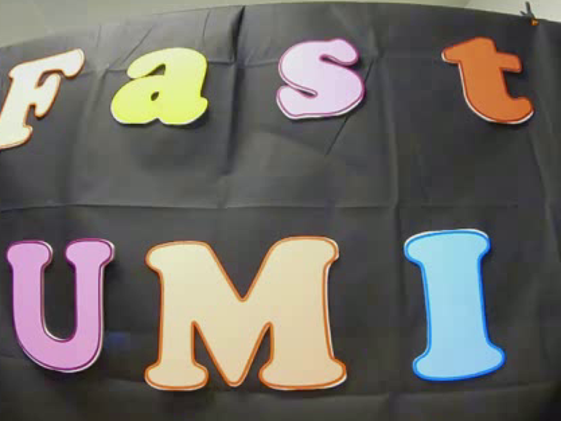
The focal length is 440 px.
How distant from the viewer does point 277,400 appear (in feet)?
2.348

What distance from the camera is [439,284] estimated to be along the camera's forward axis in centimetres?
76.4

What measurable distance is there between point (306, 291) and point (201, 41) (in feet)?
2.655

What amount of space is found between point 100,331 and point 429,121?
884 millimetres

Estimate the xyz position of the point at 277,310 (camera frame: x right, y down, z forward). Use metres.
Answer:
(-0.006, 0.211, 0.783)

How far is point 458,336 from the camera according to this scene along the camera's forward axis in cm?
71.6

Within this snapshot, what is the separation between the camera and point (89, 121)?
3.315 feet

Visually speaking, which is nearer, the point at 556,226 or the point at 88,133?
the point at 556,226

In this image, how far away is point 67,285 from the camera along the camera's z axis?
0.839 metres

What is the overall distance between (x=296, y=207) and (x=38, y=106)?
80.8cm

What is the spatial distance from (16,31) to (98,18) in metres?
0.730

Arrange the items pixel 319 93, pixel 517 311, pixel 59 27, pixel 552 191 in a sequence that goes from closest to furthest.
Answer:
pixel 517 311, pixel 552 191, pixel 319 93, pixel 59 27

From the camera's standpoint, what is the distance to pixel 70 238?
88.1 centimetres

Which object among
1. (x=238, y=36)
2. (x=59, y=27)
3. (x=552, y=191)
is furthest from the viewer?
(x=59, y=27)

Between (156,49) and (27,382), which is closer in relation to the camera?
(27,382)

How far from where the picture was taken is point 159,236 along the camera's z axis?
34.00 inches

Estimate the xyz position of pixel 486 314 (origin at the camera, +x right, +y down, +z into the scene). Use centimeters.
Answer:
(39.1, 21.9, 72.7)

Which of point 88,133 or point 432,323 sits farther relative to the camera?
point 88,133

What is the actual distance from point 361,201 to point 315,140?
0.629ft

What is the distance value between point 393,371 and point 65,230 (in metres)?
0.773

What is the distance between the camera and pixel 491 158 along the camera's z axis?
86.4 centimetres

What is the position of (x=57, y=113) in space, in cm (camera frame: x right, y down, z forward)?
(-60.9, -30.9, 103.5)

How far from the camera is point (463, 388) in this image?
67.6 cm
